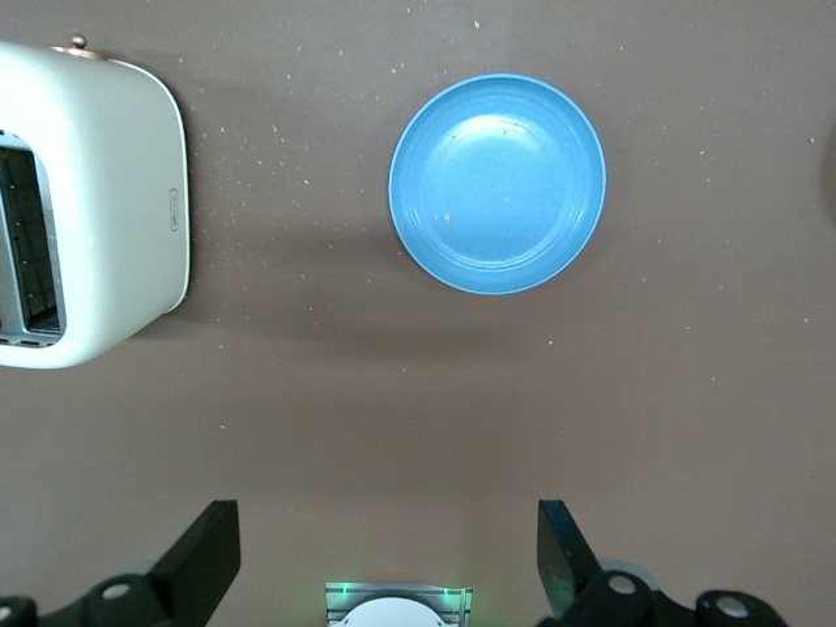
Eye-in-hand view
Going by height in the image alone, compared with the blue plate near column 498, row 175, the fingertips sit lower.
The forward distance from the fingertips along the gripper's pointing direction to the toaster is 0.19 m.
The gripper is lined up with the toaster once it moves 0.21 m left and 0.14 m up.
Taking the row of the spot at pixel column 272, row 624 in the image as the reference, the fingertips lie above it.
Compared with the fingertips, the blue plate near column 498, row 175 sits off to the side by 0.08 m right.
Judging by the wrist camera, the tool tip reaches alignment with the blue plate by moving up.
